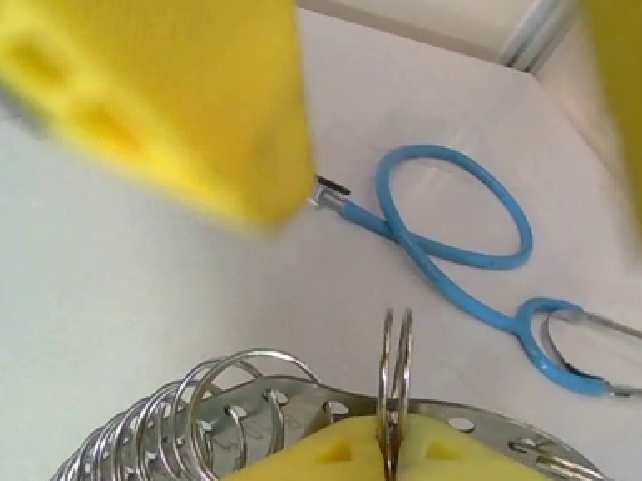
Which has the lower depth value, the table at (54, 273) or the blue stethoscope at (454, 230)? the table
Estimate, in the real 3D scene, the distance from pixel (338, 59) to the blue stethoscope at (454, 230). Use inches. 7.4 in
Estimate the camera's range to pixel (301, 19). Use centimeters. 55.4 cm
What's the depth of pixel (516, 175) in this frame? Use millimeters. 535 mm
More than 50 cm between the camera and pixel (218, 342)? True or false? false
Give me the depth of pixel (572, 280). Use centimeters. 46.2 cm
